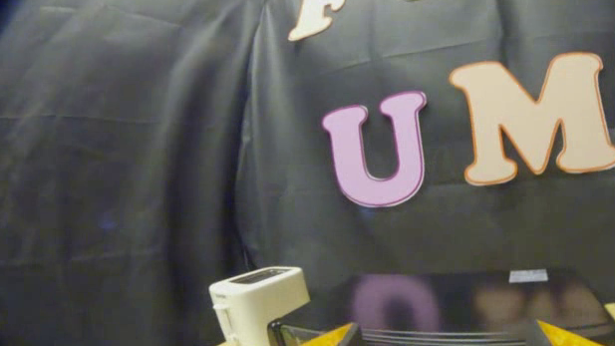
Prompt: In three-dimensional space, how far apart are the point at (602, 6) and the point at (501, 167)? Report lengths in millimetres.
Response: Just about 560 mm.

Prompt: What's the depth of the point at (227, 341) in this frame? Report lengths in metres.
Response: It's 0.575 m away.

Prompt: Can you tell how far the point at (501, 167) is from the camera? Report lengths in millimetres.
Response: Roughly 591 mm from the viewpoint.

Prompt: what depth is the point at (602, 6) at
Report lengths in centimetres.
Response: It's about 44.8 cm away.

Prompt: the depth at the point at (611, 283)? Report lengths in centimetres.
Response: The camera is 42.7 cm from the point at (611, 283).

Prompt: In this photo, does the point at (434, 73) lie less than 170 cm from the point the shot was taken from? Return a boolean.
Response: true

